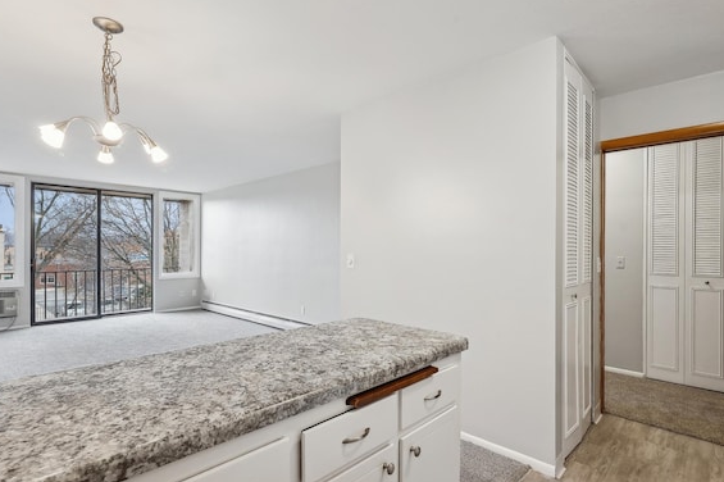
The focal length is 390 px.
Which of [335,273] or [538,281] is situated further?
[335,273]

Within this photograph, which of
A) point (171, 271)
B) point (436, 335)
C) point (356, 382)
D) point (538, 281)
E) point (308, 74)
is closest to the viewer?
point (356, 382)

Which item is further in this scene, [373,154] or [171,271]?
[171,271]

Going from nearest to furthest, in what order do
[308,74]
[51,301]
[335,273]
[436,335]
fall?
1. [436,335]
2. [308,74]
3. [335,273]
4. [51,301]

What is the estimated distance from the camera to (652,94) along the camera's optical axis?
2.81 metres

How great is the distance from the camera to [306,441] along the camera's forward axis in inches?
36.8

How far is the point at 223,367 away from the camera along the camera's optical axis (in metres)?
1.09

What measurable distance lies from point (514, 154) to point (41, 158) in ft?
18.7

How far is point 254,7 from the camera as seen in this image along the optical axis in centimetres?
193

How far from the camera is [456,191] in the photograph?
8.66 feet

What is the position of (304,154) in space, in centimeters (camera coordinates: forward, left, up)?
(499, 74, 111)

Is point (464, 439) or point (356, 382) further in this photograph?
point (464, 439)

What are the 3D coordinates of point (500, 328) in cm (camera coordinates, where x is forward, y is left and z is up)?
(241, -85, -54)

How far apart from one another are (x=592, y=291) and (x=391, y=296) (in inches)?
56.5

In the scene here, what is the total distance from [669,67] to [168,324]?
22.4ft

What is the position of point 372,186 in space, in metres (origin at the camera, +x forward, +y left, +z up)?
(3.16, -0.08, 0.44)

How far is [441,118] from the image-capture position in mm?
2725

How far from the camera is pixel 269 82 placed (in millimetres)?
2830

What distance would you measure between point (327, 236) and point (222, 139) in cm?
190

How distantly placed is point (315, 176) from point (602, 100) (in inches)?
142

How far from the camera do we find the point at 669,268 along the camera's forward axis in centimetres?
376

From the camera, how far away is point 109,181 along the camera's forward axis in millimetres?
6572

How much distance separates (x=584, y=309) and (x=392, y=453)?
205 centimetres
